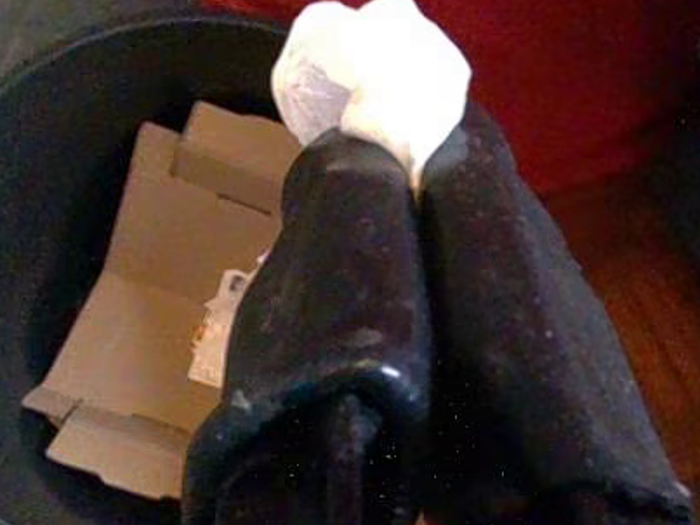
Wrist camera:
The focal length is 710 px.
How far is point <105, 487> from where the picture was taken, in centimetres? 41.2 centimetres
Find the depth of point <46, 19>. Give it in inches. 18.4 inches
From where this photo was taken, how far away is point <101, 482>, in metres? 0.413 metres
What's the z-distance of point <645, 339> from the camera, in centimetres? 62.2 centimetres
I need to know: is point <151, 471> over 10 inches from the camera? yep
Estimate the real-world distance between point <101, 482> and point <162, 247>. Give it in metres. 0.156 metres
